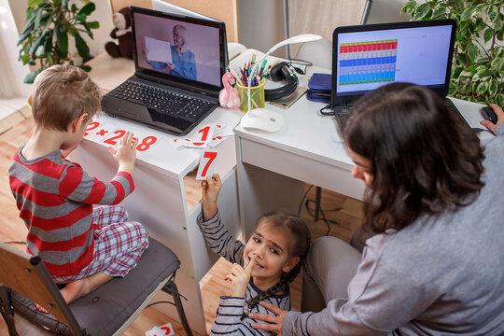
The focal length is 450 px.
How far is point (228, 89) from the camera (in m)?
1.510
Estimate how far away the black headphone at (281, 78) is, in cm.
157.7
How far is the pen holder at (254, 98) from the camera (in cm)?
149.4
